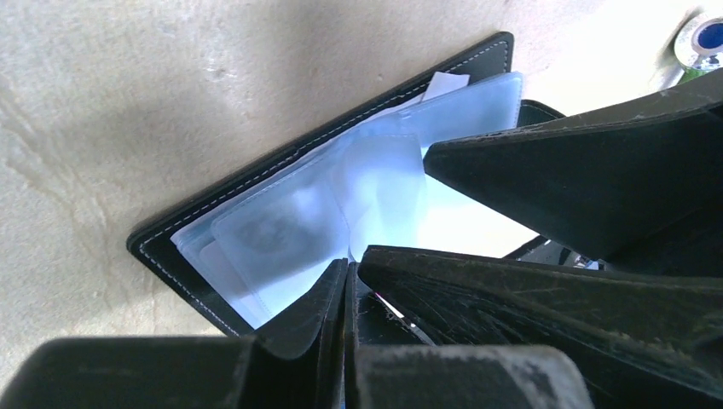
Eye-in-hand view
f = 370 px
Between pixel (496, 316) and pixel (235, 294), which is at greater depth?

Pixel (235, 294)

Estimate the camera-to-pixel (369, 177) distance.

141 mm

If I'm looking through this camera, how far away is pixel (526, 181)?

122 mm

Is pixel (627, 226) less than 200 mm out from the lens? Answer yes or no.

Yes

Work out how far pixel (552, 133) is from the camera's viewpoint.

108 mm

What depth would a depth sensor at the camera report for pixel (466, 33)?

138 mm

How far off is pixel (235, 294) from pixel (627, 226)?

141 mm

